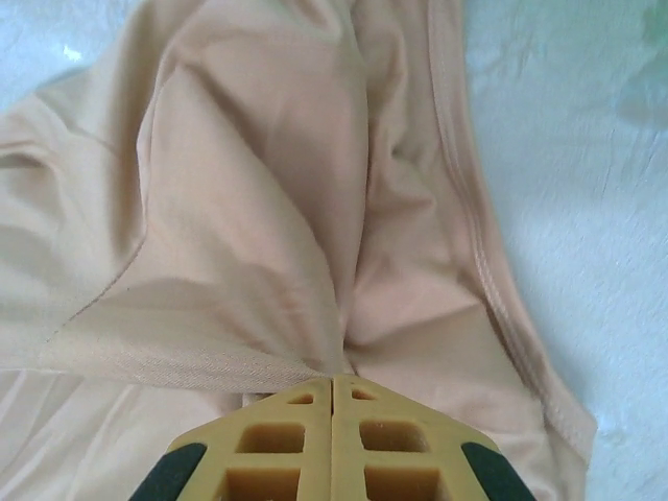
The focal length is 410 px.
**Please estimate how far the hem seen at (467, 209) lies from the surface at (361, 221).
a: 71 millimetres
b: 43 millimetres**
b

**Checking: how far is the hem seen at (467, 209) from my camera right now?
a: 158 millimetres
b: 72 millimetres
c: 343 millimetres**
a

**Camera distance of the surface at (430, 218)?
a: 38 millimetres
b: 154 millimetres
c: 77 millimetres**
b

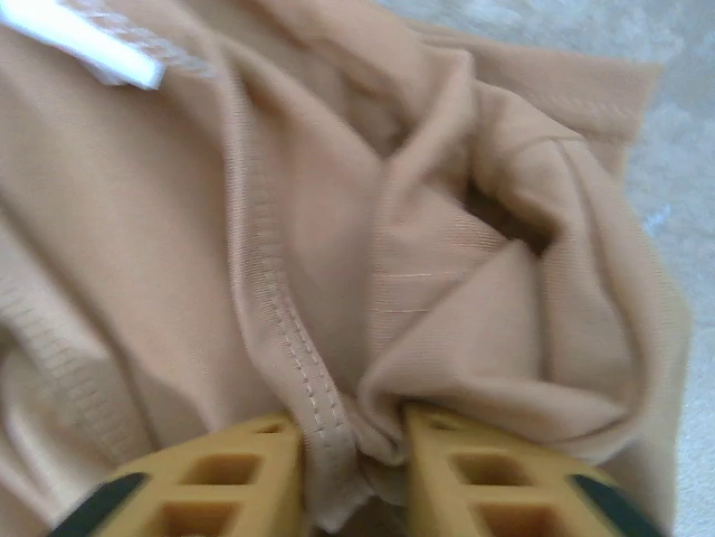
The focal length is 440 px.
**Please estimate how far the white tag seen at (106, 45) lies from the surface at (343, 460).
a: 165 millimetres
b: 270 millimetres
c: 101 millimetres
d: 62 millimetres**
c

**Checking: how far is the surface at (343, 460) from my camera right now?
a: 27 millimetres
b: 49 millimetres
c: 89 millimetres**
c

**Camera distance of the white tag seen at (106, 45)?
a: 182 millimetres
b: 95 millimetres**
b

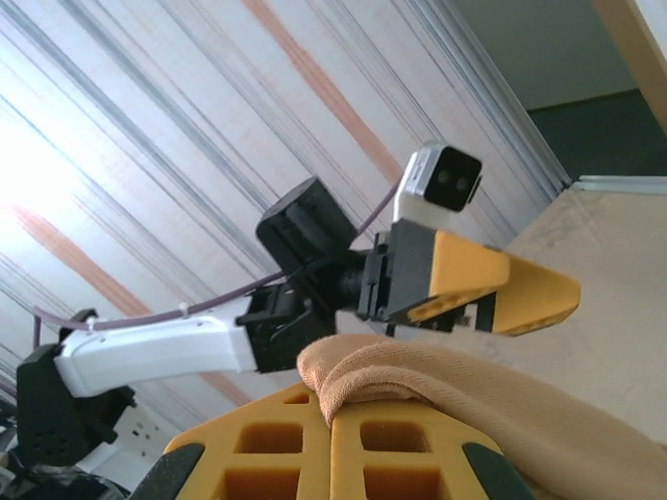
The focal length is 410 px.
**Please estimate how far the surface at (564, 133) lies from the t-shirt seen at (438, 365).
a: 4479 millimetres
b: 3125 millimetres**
b

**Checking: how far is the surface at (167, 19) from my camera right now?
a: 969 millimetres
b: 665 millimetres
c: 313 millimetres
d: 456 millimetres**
b

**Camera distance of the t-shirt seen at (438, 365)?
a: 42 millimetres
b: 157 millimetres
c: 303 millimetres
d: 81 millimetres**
d

